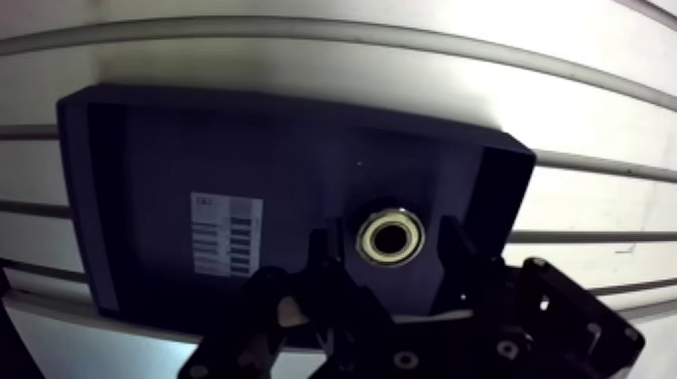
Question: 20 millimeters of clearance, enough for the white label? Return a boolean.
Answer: False

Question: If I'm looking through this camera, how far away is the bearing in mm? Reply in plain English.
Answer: It's about 188 millimeters away.

